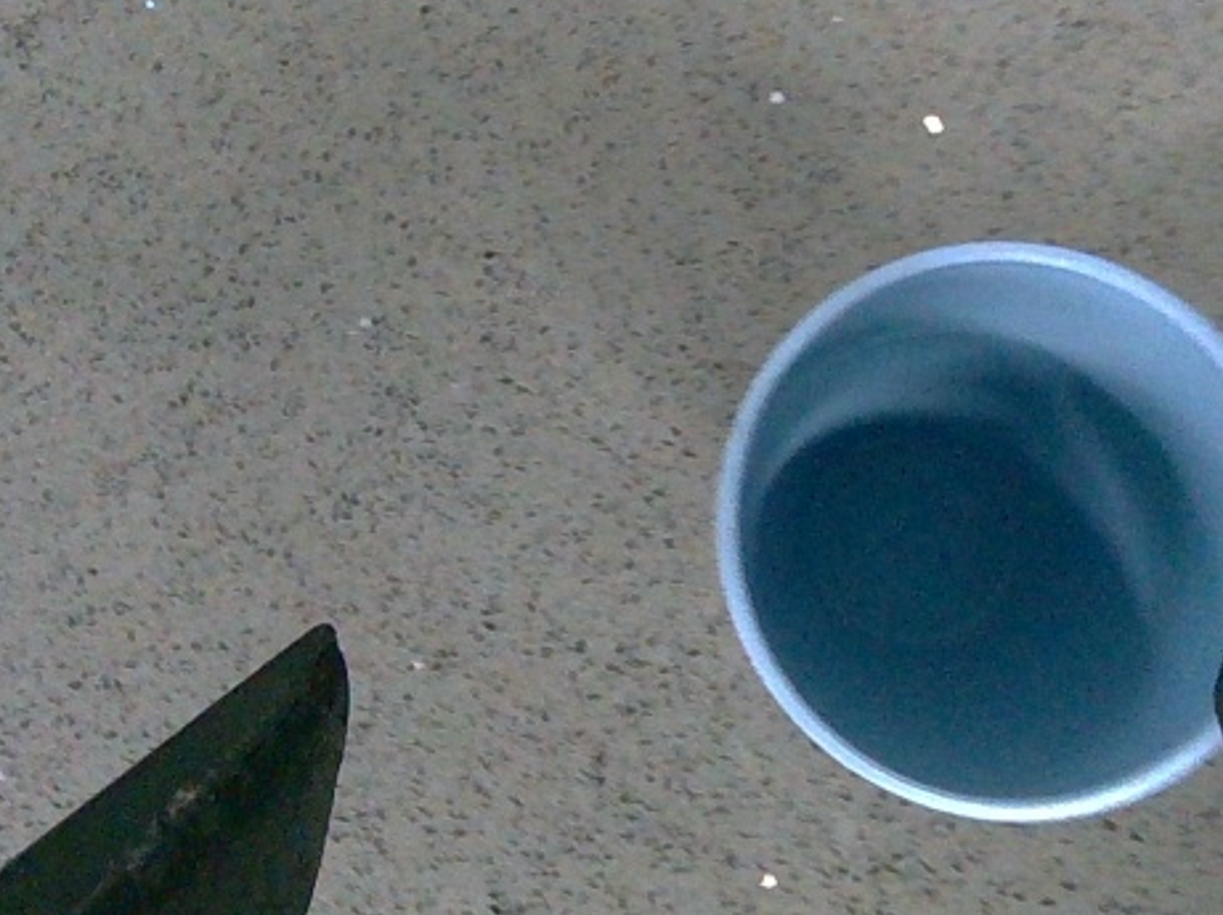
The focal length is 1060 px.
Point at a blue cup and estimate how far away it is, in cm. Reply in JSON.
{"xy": [1012, 505], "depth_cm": 23.7}
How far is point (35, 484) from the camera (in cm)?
26.2
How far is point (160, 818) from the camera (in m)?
0.072
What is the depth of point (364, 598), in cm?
25.0
